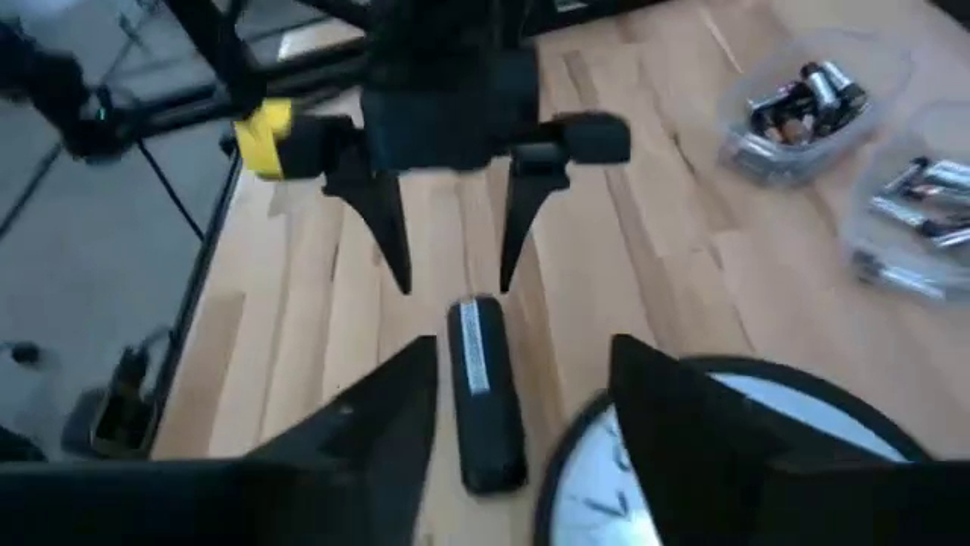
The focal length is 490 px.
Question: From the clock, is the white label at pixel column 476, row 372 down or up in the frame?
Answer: up

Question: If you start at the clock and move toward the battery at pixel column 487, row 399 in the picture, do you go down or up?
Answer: up

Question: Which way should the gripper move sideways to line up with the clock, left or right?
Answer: right

